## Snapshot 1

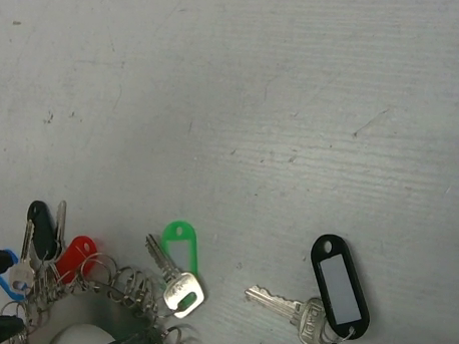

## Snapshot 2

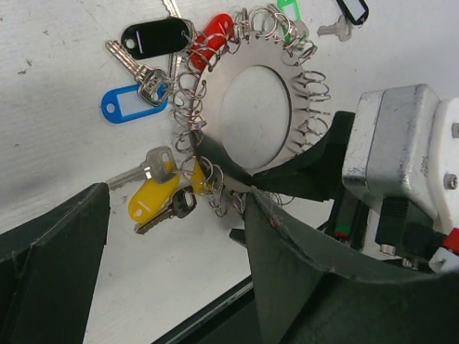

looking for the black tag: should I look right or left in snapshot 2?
left

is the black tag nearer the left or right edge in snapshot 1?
right

